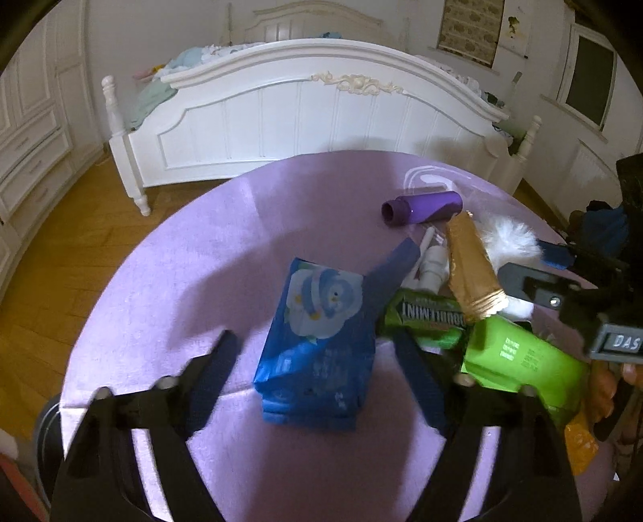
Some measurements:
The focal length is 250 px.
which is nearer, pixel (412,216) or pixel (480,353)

pixel (480,353)

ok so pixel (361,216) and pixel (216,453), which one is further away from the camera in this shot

pixel (361,216)

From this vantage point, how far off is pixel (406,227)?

approx. 194 millimeters

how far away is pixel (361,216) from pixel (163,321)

approx. 163 millimeters

